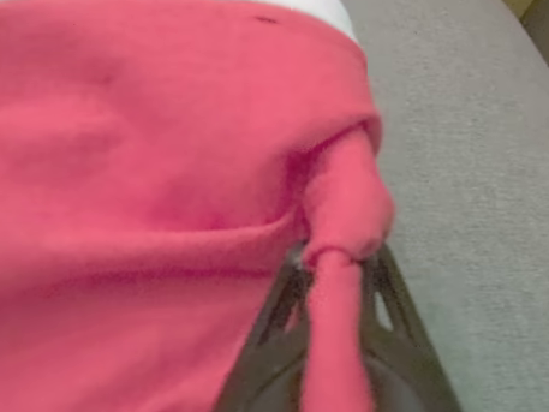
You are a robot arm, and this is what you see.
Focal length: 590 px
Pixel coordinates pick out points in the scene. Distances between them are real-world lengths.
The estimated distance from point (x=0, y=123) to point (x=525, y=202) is 0.19 m.
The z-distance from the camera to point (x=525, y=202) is 0.24 m.
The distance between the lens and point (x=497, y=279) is 0.21 m.
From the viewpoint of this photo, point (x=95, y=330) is 0.13 m away.
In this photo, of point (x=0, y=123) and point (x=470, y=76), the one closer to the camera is point (x=0, y=123).
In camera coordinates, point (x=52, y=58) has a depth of 0.18 m.
